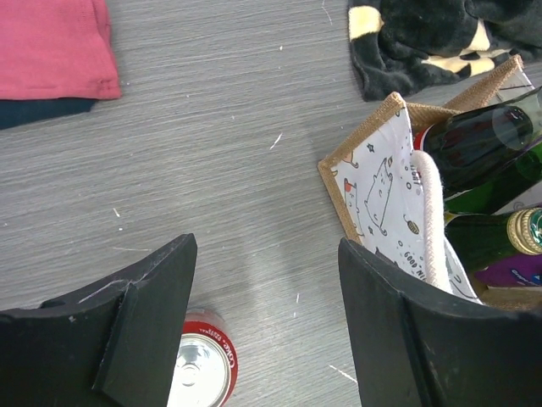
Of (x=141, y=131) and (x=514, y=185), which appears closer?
(x=514, y=185)

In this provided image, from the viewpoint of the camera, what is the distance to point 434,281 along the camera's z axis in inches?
6.06

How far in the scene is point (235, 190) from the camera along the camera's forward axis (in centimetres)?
36.0

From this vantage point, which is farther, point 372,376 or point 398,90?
point 398,90

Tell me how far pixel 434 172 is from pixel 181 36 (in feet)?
1.085

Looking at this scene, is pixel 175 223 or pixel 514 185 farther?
pixel 175 223

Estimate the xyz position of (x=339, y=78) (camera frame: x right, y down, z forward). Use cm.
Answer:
(8.4, -15.7, 41.1)

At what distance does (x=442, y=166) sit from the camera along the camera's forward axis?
0.757 ft

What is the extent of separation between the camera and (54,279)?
313 millimetres

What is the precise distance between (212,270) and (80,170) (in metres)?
0.169

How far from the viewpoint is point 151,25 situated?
383mm

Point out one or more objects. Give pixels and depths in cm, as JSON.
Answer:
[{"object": "red can", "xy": [201, 369], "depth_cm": 21.4}]

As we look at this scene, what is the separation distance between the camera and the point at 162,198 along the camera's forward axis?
1.132ft

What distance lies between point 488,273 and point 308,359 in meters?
0.186

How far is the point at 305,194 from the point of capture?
1.220 feet

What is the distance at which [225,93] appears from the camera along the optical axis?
381mm

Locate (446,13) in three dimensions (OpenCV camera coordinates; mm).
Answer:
(201, -220, 376)

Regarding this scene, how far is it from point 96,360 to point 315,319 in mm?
304
